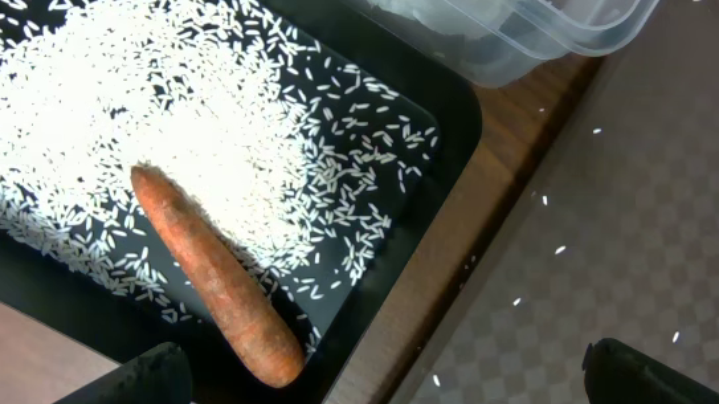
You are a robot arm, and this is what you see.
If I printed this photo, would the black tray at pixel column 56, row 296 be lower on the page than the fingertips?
no
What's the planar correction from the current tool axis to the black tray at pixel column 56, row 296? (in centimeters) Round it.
left: 15 and down: 5
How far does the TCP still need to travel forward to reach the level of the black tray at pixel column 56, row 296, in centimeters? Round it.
9
